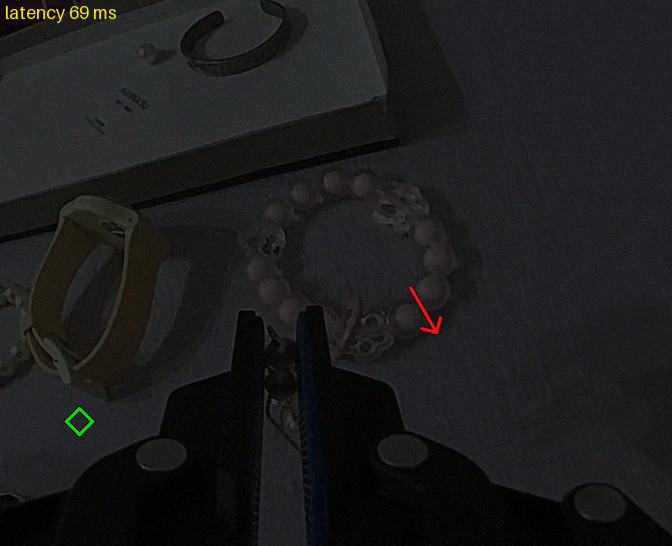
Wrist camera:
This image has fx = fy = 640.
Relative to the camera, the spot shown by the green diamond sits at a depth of 0.227 meters.
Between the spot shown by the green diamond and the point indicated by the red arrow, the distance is 0.137 meters.
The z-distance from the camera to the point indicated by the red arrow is 0.219 meters.
